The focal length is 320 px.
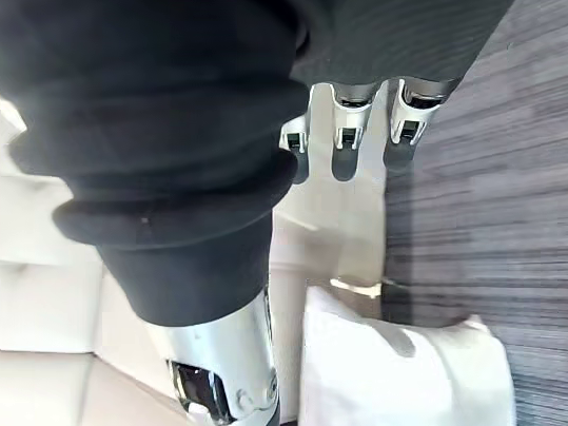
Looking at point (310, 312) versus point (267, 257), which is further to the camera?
point (310, 312)

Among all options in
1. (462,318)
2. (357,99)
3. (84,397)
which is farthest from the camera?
(84,397)

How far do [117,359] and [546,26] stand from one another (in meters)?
1.081

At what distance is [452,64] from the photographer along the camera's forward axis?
8.9 centimetres

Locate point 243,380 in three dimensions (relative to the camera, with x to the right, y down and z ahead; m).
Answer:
(-0.009, 0.039, 0.072)

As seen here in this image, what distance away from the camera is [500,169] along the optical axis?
23.26 inches

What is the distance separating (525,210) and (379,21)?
62.3 cm

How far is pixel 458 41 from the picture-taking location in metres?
0.080

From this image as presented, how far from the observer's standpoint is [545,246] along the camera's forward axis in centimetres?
51.1

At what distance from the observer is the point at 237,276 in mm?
67

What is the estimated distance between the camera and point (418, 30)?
0.246ft

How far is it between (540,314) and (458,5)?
605 millimetres

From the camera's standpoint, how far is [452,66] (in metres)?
0.091

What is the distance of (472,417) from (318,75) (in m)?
0.511

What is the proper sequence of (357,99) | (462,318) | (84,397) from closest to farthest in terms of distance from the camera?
1. (357,99)
2. (462,318)
3. (84,397)

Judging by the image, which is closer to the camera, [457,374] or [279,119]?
[279,119]

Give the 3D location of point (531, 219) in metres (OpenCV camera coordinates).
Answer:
(0.429, 0.012, 0.534)

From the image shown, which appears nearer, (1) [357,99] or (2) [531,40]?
(1) [357,99]

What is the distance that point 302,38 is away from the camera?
65mm

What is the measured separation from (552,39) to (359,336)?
0.653 meters

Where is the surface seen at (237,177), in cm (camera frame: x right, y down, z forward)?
(-0.9, -0.6, 6.0)

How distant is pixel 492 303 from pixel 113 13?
65.7 centimetres

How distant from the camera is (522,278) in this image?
520 millimetres
